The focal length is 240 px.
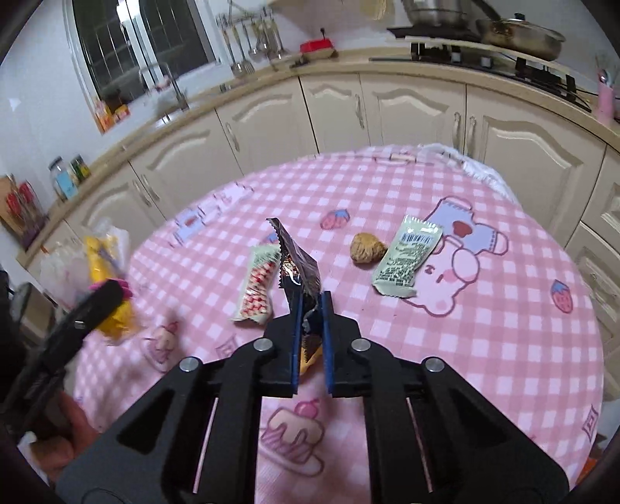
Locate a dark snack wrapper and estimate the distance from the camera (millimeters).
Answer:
(297,264), 127 millimeters

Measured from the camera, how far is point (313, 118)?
108.4 centimetres

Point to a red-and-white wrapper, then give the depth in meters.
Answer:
(257,288), 0.191 meters

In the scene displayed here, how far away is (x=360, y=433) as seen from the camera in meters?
0.102

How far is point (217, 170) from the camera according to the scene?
38.85 inches

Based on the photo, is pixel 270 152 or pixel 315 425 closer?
pixel 315 425

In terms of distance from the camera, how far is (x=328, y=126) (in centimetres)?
103.1

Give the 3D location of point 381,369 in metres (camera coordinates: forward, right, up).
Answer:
(0.067, 0.022, -0.042)

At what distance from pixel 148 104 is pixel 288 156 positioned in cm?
98.4

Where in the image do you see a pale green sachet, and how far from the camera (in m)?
[409,256], 0.173 m

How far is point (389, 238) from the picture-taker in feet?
0.658

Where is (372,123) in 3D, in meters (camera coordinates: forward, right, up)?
(0.797, 0.227, 0.428)

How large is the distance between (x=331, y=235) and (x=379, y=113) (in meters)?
0.712

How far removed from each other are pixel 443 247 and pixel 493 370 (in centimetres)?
10.8

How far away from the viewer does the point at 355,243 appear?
18.6 cm

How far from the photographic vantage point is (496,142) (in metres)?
0.441

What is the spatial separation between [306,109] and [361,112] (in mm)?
379

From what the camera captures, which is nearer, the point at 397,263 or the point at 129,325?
the point at 129,325

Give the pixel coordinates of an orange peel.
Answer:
[314, 358]

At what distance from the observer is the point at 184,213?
33.0 centimetres

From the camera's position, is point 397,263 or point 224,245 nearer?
point 397,263
